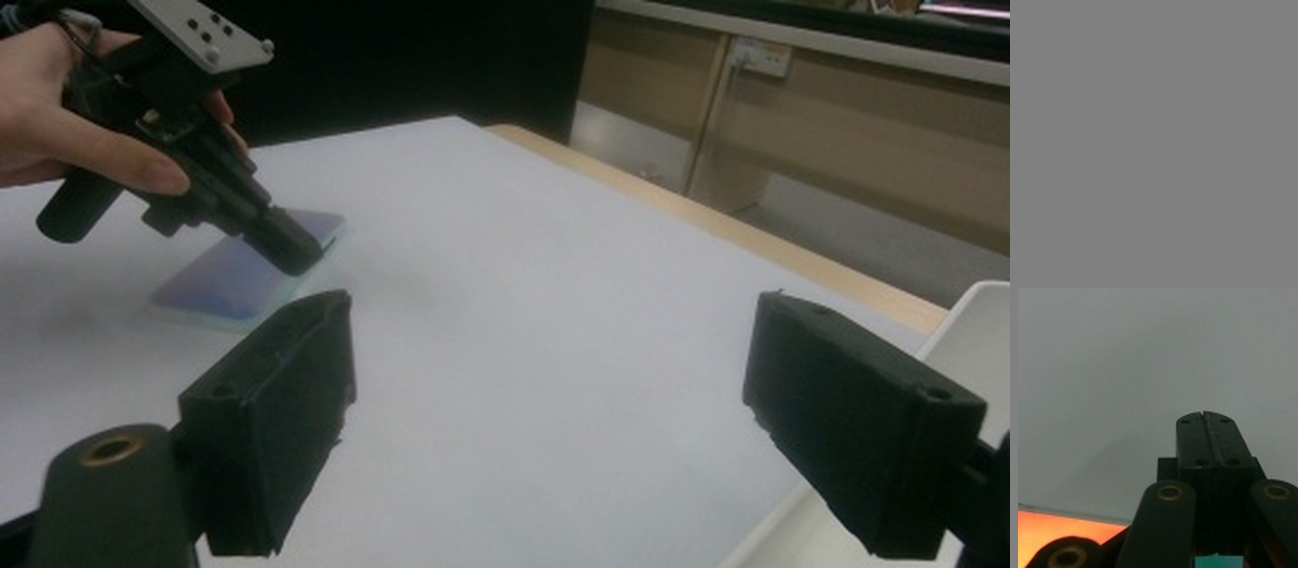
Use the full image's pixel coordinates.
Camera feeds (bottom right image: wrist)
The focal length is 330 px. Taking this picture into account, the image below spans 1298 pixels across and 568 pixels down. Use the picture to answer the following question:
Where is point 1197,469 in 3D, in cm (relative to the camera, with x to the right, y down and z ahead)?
(1.0, 1.0, 7.9)

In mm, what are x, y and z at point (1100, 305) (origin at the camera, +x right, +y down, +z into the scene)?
(-32, -68, 180)

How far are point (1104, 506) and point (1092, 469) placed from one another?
0.056 ft

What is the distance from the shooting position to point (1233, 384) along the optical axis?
15.5 cm

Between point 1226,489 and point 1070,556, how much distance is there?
38 millimetres

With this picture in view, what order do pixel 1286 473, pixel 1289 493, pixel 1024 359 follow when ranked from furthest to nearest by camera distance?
1. pixel 1024 359
2. pixel 1286 473
3. pixel 1289 493

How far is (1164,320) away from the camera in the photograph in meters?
0.17

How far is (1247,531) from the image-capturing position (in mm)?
78

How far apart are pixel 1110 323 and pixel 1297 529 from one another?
146 mm

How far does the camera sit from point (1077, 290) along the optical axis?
0.608 ft

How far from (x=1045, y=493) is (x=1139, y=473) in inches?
1.52

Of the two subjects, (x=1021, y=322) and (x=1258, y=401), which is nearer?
(x=1258, y=401)

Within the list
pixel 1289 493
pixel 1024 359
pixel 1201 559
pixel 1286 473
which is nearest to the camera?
pixel 1289 493

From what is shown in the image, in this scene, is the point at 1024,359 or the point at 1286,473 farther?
the point at 1024,359

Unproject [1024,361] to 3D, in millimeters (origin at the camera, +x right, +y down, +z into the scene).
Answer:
(-66, -33, 165)

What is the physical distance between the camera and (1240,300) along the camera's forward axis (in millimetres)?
178

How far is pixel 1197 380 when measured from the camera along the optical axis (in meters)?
0.16

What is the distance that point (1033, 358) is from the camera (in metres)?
0.17

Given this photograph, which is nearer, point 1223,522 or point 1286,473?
point 1223,522

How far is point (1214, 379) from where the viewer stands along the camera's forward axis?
6.18 inches

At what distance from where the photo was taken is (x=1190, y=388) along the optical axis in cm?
15.5

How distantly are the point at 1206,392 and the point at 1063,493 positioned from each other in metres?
0.08

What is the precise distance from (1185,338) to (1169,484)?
0.11 m
